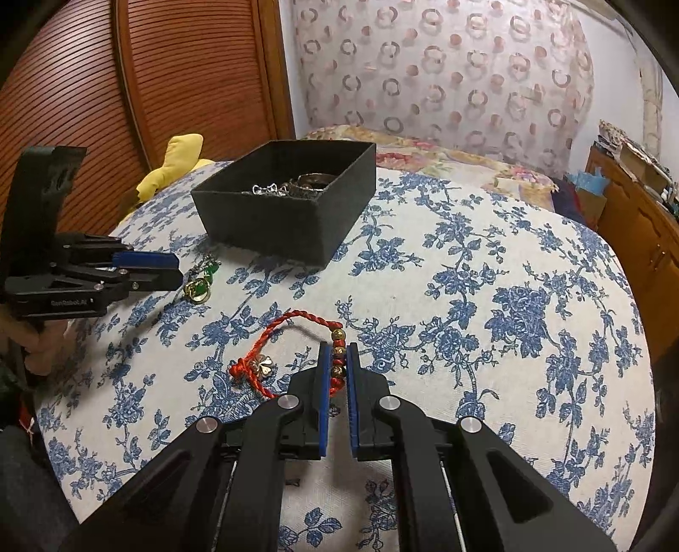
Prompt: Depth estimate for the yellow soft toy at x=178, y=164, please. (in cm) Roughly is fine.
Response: About 55cm

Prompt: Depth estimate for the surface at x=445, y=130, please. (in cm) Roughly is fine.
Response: About 159cm

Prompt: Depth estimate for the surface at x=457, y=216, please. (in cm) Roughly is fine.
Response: About 23cm

